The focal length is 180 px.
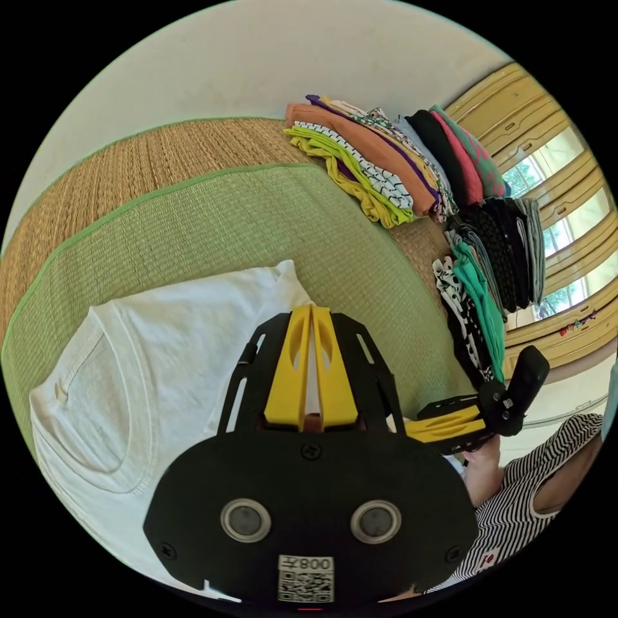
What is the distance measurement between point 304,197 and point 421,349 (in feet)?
1.213

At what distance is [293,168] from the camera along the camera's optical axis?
0.317 metres

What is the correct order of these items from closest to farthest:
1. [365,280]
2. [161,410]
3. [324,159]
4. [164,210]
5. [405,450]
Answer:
[405,450] < [161,410] < [164,210] < [365,280] < [324,159]

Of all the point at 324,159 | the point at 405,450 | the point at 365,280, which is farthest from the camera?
the point at 324,159

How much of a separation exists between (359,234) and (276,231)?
17.2 cm

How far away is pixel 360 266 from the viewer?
301 mm

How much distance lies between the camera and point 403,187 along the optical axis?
297 mm

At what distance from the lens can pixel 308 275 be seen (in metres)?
0.247

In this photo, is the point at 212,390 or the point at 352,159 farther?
the point at 352,159

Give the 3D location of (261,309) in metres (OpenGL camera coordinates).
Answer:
(-0.056, 0.006, -0.200)

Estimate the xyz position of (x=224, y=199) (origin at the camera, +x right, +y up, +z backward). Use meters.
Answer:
(-0.131, 0.176, -0.225)

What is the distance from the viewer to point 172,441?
0.392 ft

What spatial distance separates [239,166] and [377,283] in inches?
13.57

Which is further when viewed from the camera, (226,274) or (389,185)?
(389,185)

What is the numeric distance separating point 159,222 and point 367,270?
0.336 meters

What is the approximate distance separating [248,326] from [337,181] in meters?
0.388

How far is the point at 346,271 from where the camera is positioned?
0.925ft

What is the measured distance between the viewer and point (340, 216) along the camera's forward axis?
0.320 meters

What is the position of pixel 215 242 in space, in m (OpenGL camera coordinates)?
(-0.123, 0.093, -0.203)

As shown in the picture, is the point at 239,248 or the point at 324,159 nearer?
the point at 239,248

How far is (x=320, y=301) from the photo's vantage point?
0.243 meters

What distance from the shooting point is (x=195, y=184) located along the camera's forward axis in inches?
8.22

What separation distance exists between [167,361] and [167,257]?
0.121m
